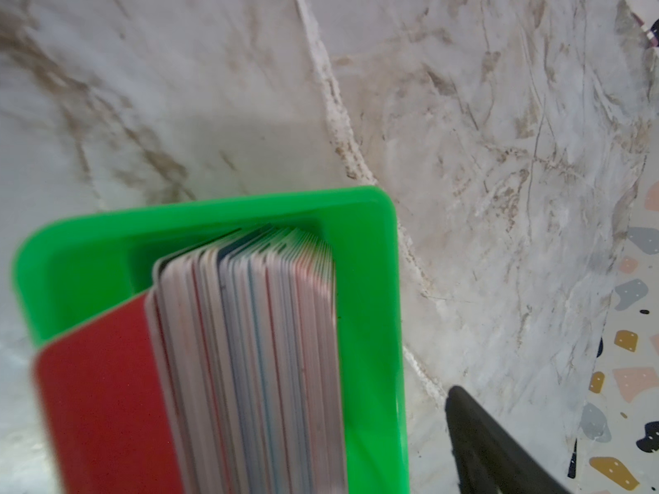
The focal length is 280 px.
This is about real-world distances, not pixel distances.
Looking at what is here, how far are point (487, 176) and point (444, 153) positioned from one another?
42 mm

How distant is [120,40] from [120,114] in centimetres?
2.1

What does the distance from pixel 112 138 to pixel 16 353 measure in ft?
0.223

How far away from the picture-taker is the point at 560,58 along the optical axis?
193mm

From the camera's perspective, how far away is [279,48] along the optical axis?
0.358 feet

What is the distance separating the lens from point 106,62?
8.8 cm

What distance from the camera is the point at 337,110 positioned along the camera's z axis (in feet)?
0.404

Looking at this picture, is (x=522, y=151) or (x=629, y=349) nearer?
(x=522, y=151)

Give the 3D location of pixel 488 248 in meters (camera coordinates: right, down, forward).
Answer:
(0.108, 0.001, 0.185)

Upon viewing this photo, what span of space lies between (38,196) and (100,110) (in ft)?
0.099

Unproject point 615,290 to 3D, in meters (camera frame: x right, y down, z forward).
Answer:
(0.364, 0.051, 0.340)

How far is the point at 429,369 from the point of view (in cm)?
17.4

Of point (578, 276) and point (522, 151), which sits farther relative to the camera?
point (578, 276)

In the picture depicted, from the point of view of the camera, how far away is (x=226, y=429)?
6.1cm

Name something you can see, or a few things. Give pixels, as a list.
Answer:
- credit cards [248, 342]
- red card [106, 397]

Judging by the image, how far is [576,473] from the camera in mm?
349

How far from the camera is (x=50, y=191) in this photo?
0.086 metres

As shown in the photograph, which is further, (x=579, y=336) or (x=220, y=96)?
(x=579, y=336)
